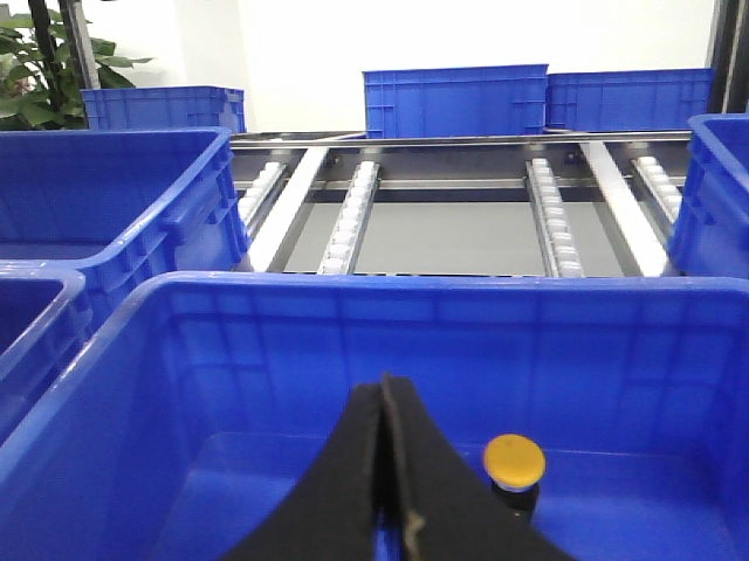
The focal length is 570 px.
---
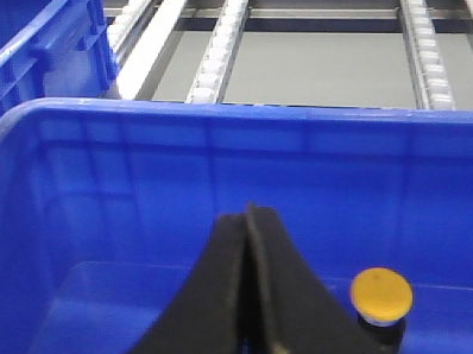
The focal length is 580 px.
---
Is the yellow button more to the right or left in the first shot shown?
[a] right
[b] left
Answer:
a
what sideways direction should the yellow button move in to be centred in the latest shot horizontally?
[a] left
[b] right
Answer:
a
